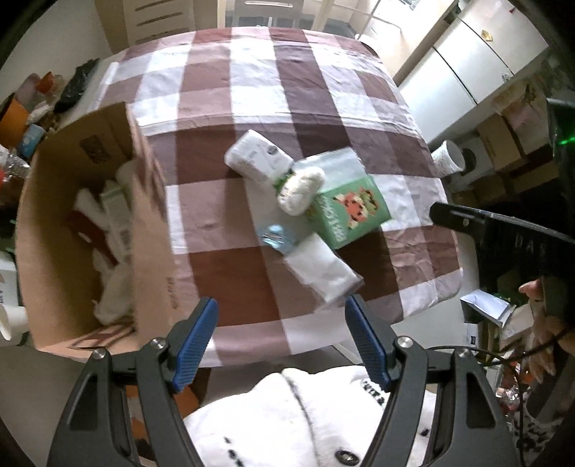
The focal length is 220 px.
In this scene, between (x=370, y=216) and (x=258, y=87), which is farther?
(x=258, y=87)

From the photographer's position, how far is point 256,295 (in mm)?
302

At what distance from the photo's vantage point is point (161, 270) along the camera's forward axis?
215 mm

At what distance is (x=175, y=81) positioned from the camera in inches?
13.23

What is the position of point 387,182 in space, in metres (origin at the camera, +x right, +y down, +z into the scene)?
(0.196, -0.110, 0.373)

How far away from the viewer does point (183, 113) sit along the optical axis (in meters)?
0.327

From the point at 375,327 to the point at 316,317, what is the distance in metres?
0.238

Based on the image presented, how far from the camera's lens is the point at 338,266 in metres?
0.291

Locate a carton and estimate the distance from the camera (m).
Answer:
(350,208), 0.300 m

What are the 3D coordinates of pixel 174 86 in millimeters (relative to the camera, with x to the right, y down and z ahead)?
(-223, -318, 334)

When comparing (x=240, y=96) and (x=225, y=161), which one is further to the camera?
(x=240, y=96)

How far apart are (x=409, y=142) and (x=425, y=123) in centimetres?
122.7

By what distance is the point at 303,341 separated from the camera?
302 millimetres

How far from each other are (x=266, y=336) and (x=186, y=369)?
0.784ft

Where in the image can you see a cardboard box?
(51, 239)

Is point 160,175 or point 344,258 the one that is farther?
point 344,258

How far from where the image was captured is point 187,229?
30.0 cm

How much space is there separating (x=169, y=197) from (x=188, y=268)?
0.370ft

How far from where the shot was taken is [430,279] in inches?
14.09
